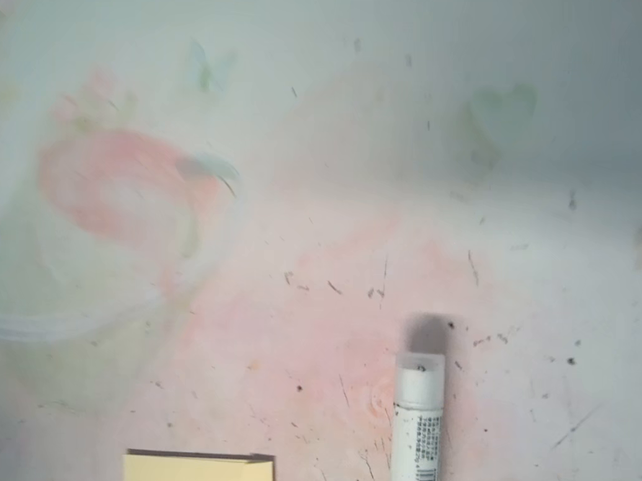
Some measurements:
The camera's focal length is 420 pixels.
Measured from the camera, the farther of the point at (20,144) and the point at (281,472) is the point at (20,144).
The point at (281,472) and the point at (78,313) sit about 7.4 inches from each other.
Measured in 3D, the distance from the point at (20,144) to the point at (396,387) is 13.8 inches.
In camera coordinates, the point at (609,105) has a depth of 8.4 inches.
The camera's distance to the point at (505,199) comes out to 8.8 inches.
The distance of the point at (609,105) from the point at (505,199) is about 2.6 inches.
